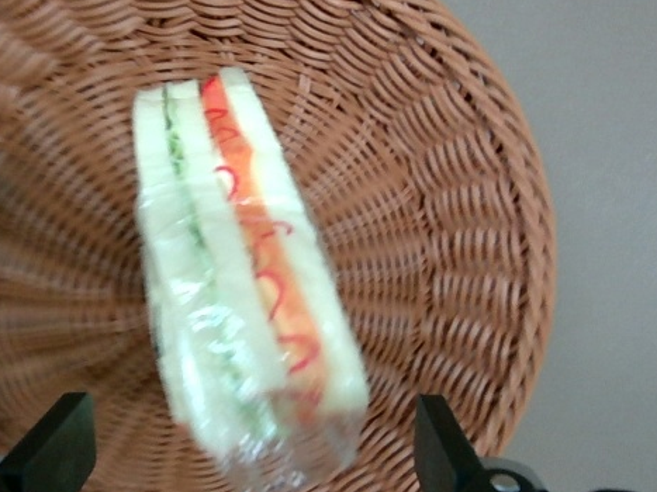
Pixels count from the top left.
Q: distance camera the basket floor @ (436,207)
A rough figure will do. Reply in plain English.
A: I'd estimate 10 inches.
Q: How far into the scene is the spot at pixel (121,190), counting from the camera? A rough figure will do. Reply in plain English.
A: Roughly 9 inches from the viewpoint.
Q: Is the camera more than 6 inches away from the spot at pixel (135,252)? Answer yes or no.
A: Yes.
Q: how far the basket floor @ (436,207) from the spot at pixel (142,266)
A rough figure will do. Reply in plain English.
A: Roughly 5 inches in a straight line.
